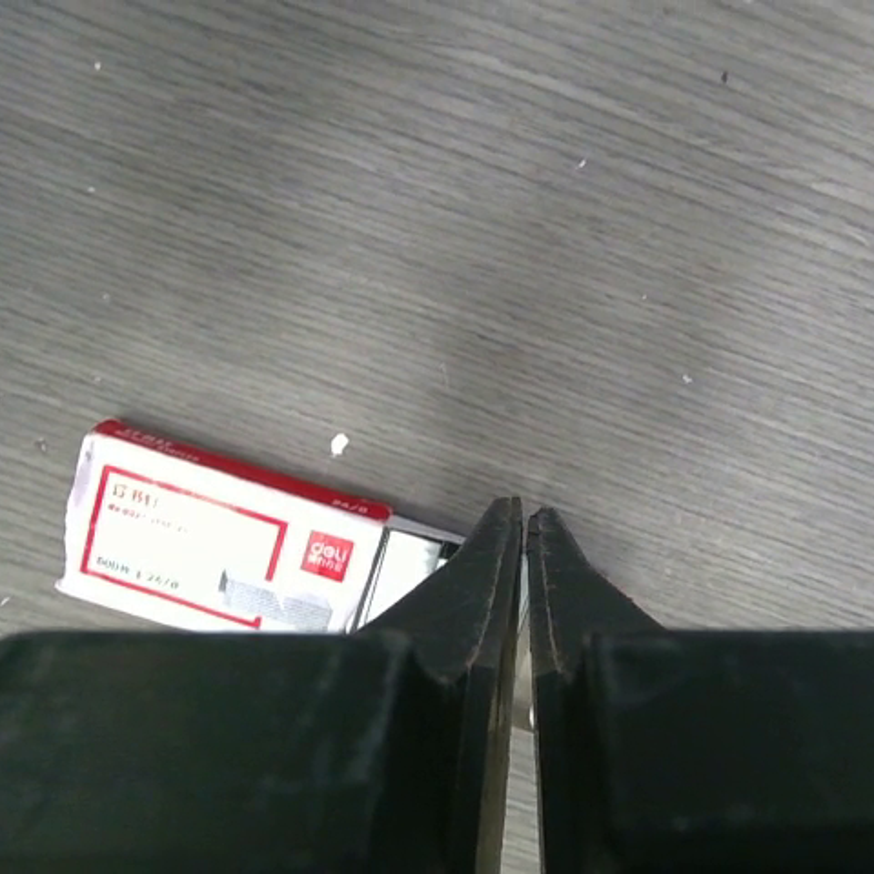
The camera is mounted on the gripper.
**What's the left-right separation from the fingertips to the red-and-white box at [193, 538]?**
7.3 centimeters left

